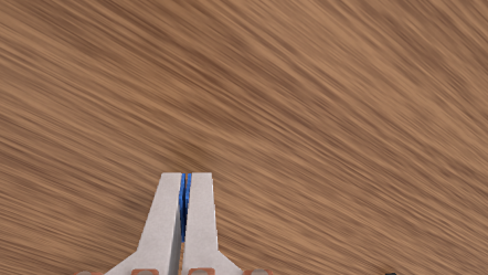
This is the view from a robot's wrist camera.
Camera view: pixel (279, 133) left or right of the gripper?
right
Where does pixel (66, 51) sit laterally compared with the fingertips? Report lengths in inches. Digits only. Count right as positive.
-1.6
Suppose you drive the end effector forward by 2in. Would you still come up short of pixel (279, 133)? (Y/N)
N.
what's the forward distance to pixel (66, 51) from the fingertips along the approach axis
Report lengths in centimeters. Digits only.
1.4
